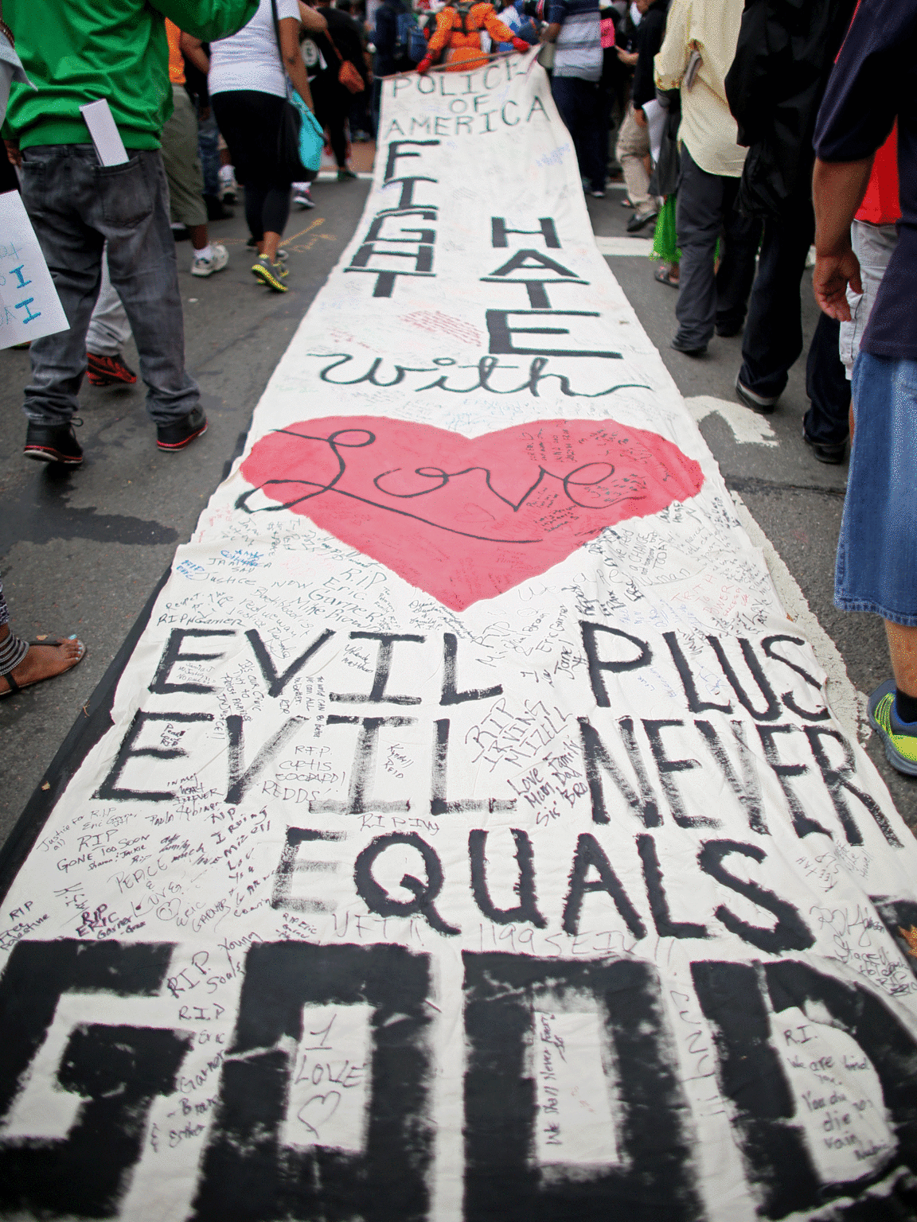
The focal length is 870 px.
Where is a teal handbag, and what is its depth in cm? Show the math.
Position in the image: (308, 134)
Edges: (294, 89), (317, 171)
Span in pixels = sqrt((317 - 294)^2 + (171 - 89)^2) = 85 px
True span: about 37.6 cm
Depth = focal length * true span / span in pixels = 870 * 37.6 / 85 = 384.8 cm
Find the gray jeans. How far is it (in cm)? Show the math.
Position in the image: (132, 262)
Edges: (86, 145), (157, 423)
Span in pixels = sqrt((157 - 86)^2 + (423 - 145)^2) = 287 px
True span: about 83.2 cm
Depth = focal length * true span / span in pixels = 870 * 83.2 / 287 = 252.2 cm
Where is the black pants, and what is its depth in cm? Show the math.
Position in the image: (785, 328)
Edges: (770, 218), (814, 440)
Span in pixels = sqrt((814 - 770)^2 + (440 - 218)^2) = 226 px
True span: about 72.6 cm
Depth = focal length * true span / span in pixels = 870 * 72.6 / 226 = 279.5 cm
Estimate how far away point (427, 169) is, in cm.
472.7
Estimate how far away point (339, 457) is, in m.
2.565
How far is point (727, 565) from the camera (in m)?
2.235
